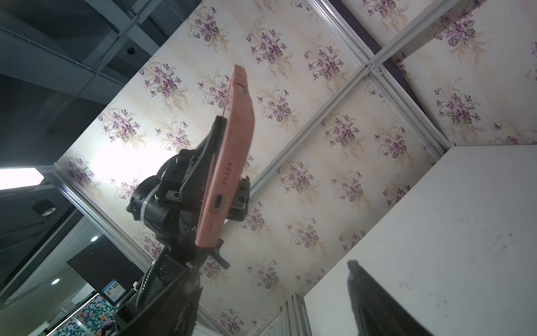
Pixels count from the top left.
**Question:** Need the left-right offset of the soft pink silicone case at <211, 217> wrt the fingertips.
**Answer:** Estimate: 1.1 in to the left.

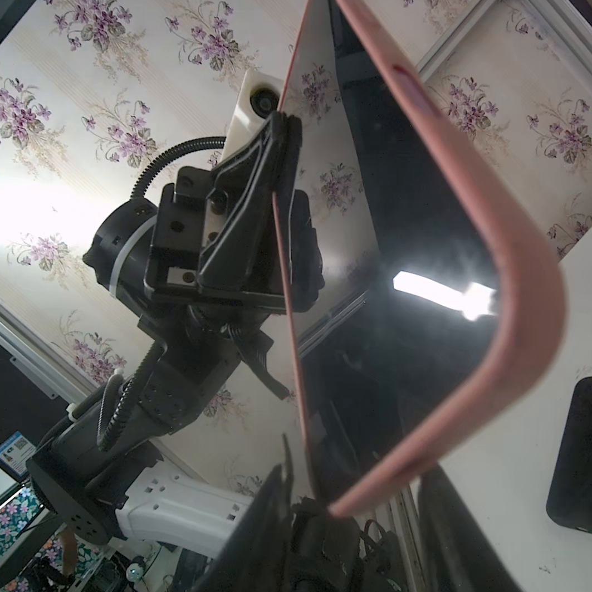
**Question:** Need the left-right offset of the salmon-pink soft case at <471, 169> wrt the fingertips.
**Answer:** Estimate: 0.7 in to the right.

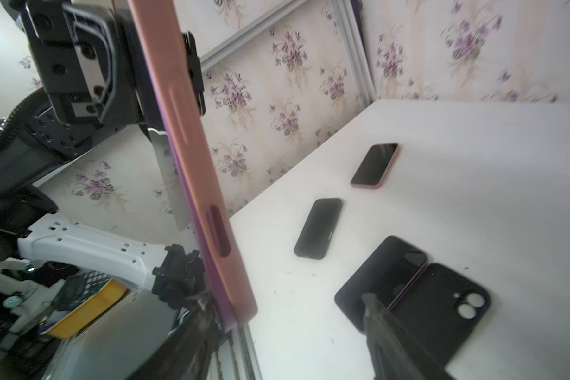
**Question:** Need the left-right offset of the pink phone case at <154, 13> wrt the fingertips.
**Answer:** Estimate: 1.6 in to the left.

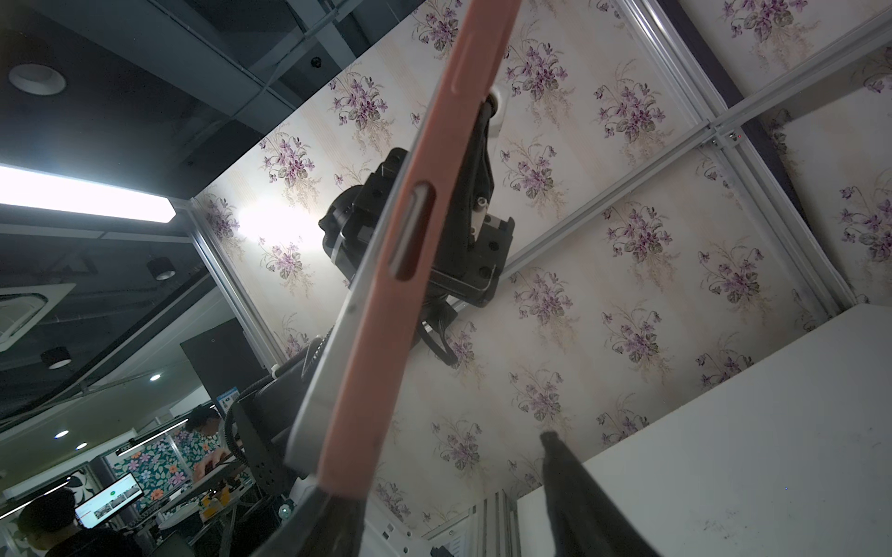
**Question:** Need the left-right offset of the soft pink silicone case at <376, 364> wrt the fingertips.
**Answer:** Estimate: 0.6 in to the left.

